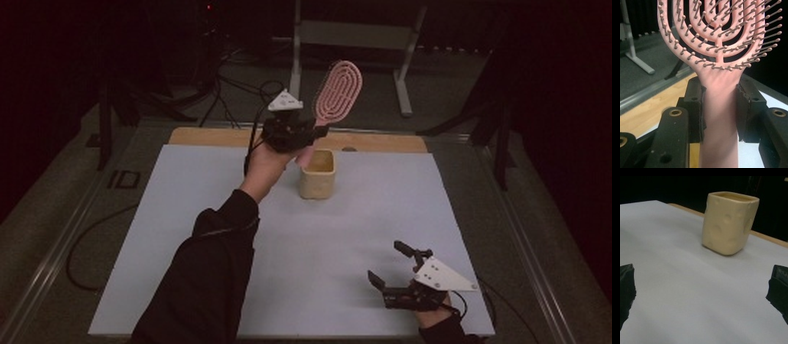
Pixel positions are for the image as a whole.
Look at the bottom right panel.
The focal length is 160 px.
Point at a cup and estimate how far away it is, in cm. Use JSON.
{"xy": [730, 221], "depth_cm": 29.1}
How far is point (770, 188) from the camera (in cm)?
146.6
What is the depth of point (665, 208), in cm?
59.8
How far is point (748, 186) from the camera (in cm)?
142.4
